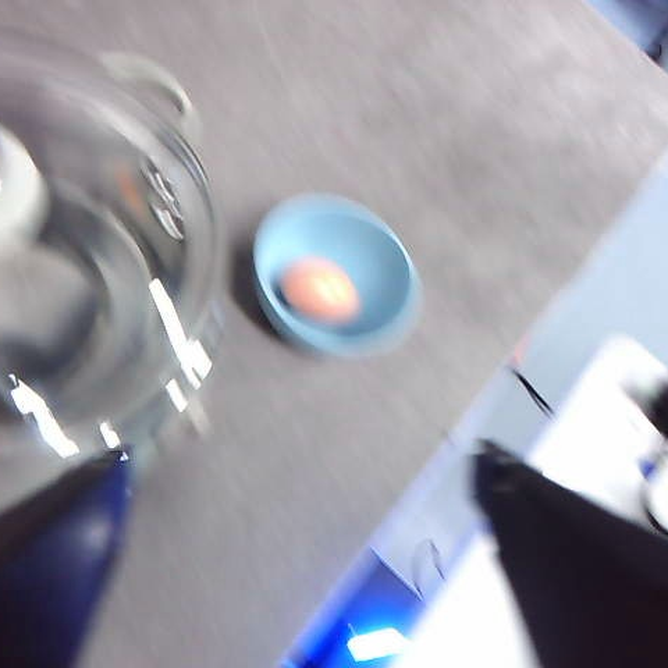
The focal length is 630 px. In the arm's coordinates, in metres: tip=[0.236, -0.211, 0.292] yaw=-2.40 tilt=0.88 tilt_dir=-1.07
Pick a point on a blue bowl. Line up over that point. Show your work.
Blue bowl: at (324, 226)
Going straight down, the gripper lands at: (173, 599)
Offset right in the image ≈ 0.084 m
Offset up in the image ≈ 0.255 m
Image right, in the arm's axes = (cos(yaw), sin(yaw)) = (cos(-2.40), sin(-2.40)) = (-0.737, -0.675)
Image up, in the arm's axes = (-sin(yaw), cos(yaw)) = (0.675, -0.737)
Move = offset right · image right + offset up · image up = 0.084 · (-0.737, -0.675) + 0.255 · (0.675, -0.737) = (0.110, -0.245) m
Target = tip + move = (0.236, -0.211) + (0.110, -0.245) = (0.346, -0.456) m
Length of the move = √(0.110² + (-0.245)²) = 0.269 m
Lined up before moving (within 0.02 m)? 0.269 ≥ 0.02, so no
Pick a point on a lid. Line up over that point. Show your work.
Lid: at (80, 270)
Going straight down, the gripper lands at: (173, 599)
Offset right in the image ≈ -0.077 m
Offset up in the image ≈ 0.175 m
Image right, in the arm's axes = (cos(yaw), sin(yaw)) = (cos(-2.40), sin(-2.40)) = (-0.737, -0.675)
Image up, in the arm's axes = (-sin(yaw), cos(yaw)) = (0.675, -0.737)
Move = offset right · image right + offset up · image up = -0.077 · (-0.737, -0.675) + 0.175 · (0.675, -0.737) = (0.175, -0.077) m
Target = tip + move = (0.236, -0.211) + (0.175, -0.077) = (0.411, -0.288) m
Length of the move = √(0.175² + (-0.077)²) = 0.191 m
Lined up before moving (within 0.02 m)? 0.191 ≥ 0.02, so no
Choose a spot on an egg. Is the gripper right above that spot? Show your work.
Egg: at (317, 288)
Going straight down, the gripper lands at: (173, 599)
Offset right in the image ≈ 0.079 m
Offset up in the image ≈ 0.202 m
Image right, in the arm's axes = (cos(yaw), sin(yaw)) = (cos(-2.40), sin(-2.40)) = (-0.737, -0.675)
Image up, in the arm's axes = (-sin(yaw), cos(yaw)) = (0.675, -0.737)
Move = offset right · image right + offset up · image up = 0.079 · (-0.737, -0.675) + 0.202 · (0.675, -0.737) = (0.078, -0.202) m
Target = tip + move = (0.236, -0.211) + (0.078, -0.202) = (0.314, -0.413) m
Length of the move = √(0.078² + (-0.202)²) = 0.217 m
Lined up (within 0.02 m)? 0.217 ≥ 0.02, so no
